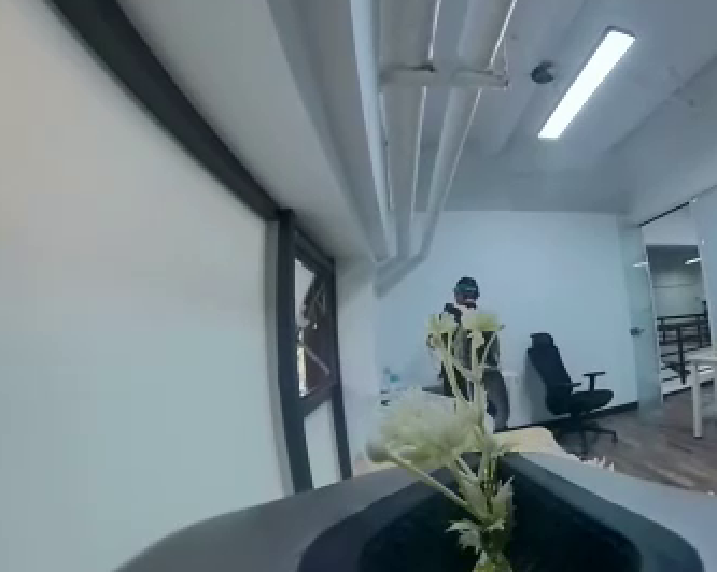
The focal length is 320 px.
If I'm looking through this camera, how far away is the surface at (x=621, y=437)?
6.8 ft.
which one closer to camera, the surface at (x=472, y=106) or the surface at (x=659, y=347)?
The surface at (x=472, y=106).
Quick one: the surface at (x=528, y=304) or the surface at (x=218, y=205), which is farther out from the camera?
The surface at (x=528, y=304).
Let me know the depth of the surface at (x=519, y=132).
9.3 ft.
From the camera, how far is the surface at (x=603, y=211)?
9.7 ft.
